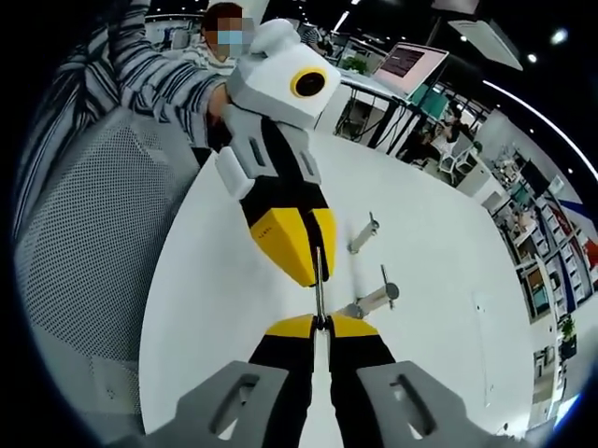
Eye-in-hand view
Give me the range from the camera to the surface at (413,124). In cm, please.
~160.2 centimeters.
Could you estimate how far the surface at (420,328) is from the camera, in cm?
~23.6 centimeters.
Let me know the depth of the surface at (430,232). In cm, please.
~38.2 centimeters.
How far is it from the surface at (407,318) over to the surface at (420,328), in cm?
~3.2 centimeters.
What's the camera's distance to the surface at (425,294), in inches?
~10.9 inches.
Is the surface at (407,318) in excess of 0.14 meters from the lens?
Yes.
